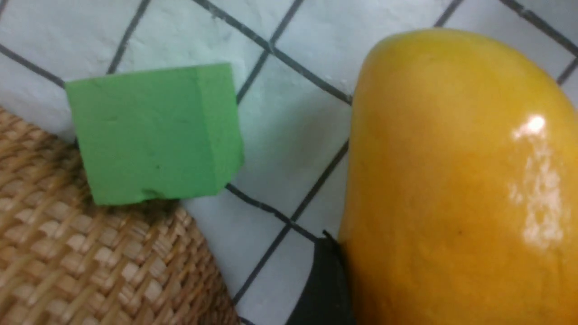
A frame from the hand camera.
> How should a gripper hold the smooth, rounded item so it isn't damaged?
Gently, with a light, even grip
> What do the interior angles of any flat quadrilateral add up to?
They add up to 360 degrees.
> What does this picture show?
A green block, a woven wicker item and a shiny yellow-orange rounded object sit on a white surface with a pattern of dark crossing lines.
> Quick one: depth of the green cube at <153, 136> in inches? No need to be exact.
roughly 4 inches
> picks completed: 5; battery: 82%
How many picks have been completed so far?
5 picks
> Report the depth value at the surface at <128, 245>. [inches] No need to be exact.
roughly 4 inches
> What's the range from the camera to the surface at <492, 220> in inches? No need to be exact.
roughly 3 inches
